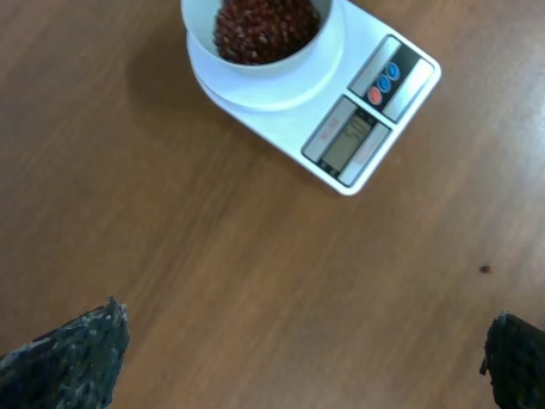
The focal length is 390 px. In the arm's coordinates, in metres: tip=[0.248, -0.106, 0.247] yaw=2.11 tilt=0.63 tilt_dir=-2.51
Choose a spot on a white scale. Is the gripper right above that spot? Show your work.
White scale: at (329, 110)
Where the gripper would land: (332, 281)
Offset right in the image: about -0.001 m
Offset up in the image: about 0.153 m
Image right, in the arm's axes = (cos(yaw), sin(yaw)) = (cos(2.11), sin(2.11)) = (-0.513, 0.858)
Image up, in the arm's axes = (-sin(yaw), cos(yaw)) = (-0.858, -0.513)
Move = offset right * image right + offset up * image up = -0.001 * (-0.513, 0.858) + 0.153 * (-0.858, -0.513) = (-0.131, -0.079) m
Goal = tip + move = (0.248, -0.106) + (-0.131, -0.079) = (0.117, -0.185) m
Distance to move = sqrt((-0.131)^2 + (-0.079)^2) = 0.153 m
Lined up (within 0.02 m)? 0.153 >= 0.02, so no
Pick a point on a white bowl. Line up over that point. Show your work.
White bowl: at (191, 4)
Where the gripper would land: (332, 281)
Offset right in the image: about -0.111 m
Offset up in the image: about 0.223 m
Image right, in the arm's axes = (cos(yaw), sin(yaw)) = (cos(2.11), sin(2.11)) = (-0.513, 0.858)
Image up, in the arm's axes = (-sin(yaw), cos(yaw)) = (-0.858, -0.513)
Move = offset right * image right + offset up * image up = -0.111 * (-0.513, 0.858) + 0.223 * (-0.858, -0.513) = (-0.134, -0.210) m
Goal = tip + move = (0.248, -0.106) + (-0.134, -0.210) = (0.114, -0.316) m
Distance to move = sqrt((-0.134)^2 + (-0.210)^2) = 0.249 m
Lined up to begin with (within 0.02 m)? 0.249 >= 0.02, so no
